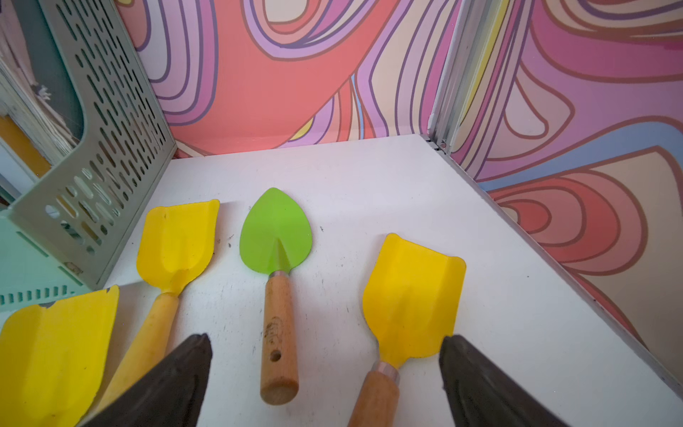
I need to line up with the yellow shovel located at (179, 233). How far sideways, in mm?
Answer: Left 153 mm.
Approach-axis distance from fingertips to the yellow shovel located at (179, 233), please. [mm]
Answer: Approximately 143 mm.
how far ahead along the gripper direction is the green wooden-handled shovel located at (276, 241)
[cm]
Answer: Approximately 14.5 cm.
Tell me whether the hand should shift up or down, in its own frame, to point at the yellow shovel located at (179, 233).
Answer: Down.
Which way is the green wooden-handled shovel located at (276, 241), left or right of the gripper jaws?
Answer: Left.
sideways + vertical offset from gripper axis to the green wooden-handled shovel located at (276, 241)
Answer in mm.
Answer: Left 57 mm and down 46 mm.
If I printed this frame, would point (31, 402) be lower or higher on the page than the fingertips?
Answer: Lower.
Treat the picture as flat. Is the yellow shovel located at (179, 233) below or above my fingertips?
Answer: Above.
